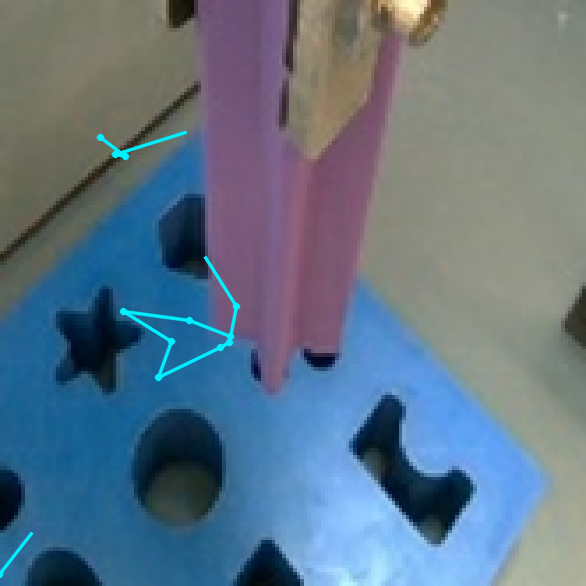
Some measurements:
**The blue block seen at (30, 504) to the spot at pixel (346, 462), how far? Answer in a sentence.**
The distance is about 14.5 centimetres.

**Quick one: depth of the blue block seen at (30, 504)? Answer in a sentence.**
It's 32.7 centimetres away.

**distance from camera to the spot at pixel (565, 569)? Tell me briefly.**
Close to 39.0 centimetres.

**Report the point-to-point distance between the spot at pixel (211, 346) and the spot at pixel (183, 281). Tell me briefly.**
3.2 centimetres

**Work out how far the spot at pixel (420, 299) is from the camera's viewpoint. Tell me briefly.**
Maybe 44.5 centimetres.

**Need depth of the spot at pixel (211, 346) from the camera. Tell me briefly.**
Estimated at 36.6 centimetres.

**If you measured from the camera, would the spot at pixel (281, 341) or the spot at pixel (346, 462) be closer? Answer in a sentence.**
The spot at pixel (281, 341) is closest.

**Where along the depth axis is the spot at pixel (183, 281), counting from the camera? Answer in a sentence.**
It's 37.9 centimetres away.

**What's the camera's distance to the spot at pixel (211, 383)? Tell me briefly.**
35.9 centimetres from the camera.

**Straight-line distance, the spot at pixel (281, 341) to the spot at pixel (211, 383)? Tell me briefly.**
About 14.7 centimetres apart.

